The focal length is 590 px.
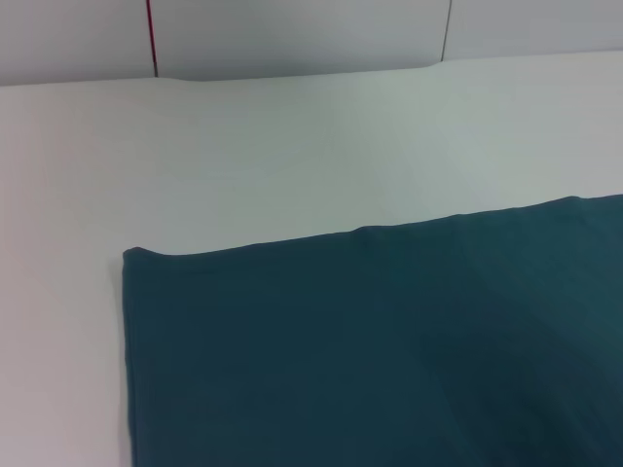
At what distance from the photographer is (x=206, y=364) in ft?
1.146

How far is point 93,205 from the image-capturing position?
1.635 feet

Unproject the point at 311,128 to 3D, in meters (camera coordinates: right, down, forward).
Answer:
(0.007, -0.117, 0.640)

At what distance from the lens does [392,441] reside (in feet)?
1.017

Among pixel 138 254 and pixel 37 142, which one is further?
pixel 37 142

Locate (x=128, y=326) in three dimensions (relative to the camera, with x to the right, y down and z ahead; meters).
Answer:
(-0.111, 0.056, 0.375)

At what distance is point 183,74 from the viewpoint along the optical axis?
76.0cm

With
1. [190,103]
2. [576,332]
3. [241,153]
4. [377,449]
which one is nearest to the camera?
[377,449]

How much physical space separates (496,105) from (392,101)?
4.83 inches

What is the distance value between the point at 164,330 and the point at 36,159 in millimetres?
286

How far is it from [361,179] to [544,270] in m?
0.183

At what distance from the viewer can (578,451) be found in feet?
1.010

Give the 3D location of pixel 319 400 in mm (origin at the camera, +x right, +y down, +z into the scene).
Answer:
(8, 91, 330)

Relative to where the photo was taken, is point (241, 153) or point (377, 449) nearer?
point (377, 449)

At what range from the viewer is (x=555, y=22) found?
85.1 cm

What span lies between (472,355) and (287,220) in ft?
0.625

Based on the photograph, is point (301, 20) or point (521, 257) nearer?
point (521, 257)

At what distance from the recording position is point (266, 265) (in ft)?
1.418

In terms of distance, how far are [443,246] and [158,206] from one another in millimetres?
236

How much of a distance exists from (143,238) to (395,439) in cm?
25.0

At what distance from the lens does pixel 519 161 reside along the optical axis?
585 millimetres

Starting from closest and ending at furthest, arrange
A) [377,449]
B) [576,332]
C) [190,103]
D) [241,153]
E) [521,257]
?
[377,449] → [576,332] → [521,257] → [241,153] → [190,103]

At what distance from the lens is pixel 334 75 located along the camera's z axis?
2.589 ft
